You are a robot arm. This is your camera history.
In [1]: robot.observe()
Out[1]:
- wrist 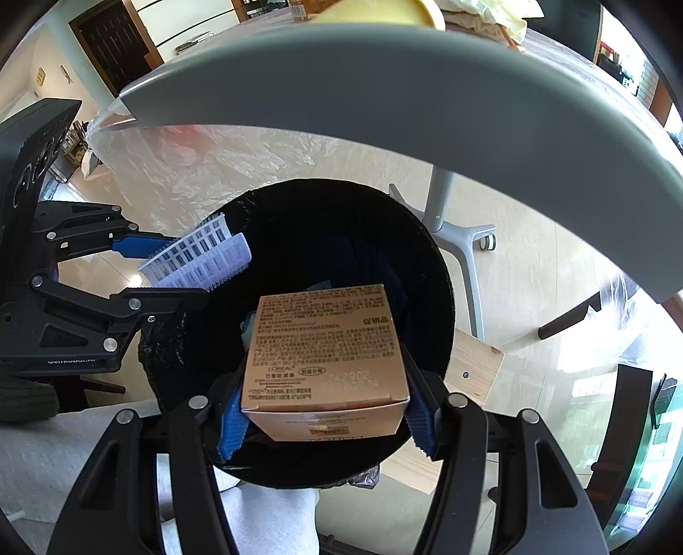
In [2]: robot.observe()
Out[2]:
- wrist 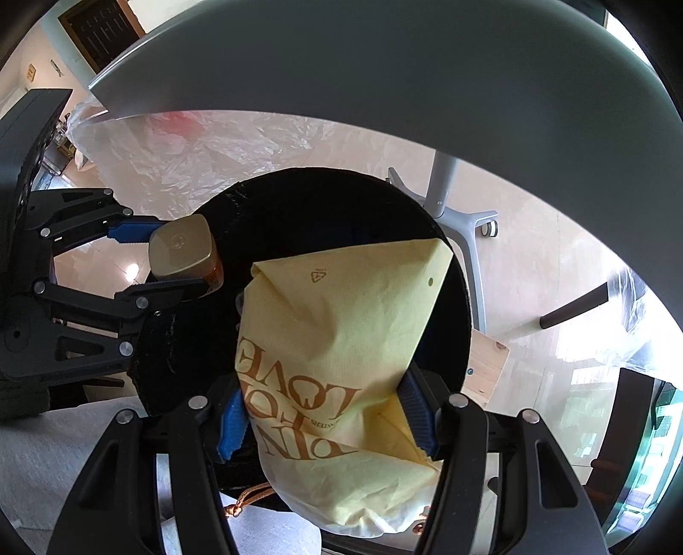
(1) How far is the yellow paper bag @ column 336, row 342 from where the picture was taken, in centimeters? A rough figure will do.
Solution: Maybe 9 cm.
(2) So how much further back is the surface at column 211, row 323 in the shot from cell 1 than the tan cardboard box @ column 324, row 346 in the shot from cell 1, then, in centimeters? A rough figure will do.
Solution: by 14 cm
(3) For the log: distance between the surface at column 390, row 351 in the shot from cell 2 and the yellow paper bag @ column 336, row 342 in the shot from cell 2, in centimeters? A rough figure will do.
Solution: Around 2 cm, point to point.
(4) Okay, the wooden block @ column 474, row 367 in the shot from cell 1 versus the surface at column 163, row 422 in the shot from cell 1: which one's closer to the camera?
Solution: It's the surface at column 163, row 422 in the shot from cell 1.
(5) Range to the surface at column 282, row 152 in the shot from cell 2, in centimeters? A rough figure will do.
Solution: I'd estimate 45 cm.
